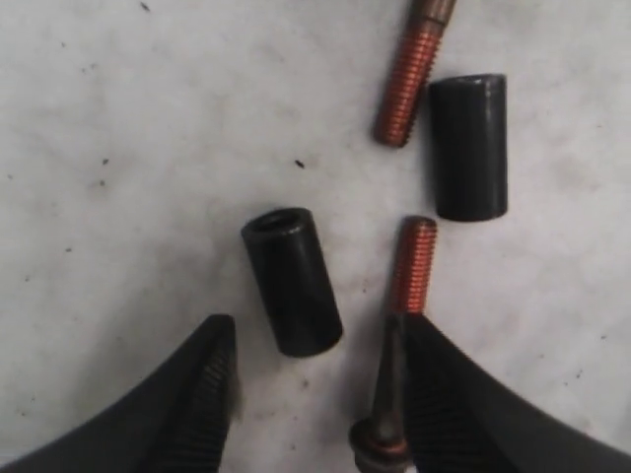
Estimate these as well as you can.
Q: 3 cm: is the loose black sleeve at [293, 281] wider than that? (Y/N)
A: N
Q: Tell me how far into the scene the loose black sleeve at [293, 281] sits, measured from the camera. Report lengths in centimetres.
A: Estimated at 11.8 cm.
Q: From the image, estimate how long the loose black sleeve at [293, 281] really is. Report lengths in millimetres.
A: I'd put the loose black sleeve at [293, 281] at 39 mm.
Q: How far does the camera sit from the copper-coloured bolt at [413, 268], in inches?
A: Looks like 5.2 in.
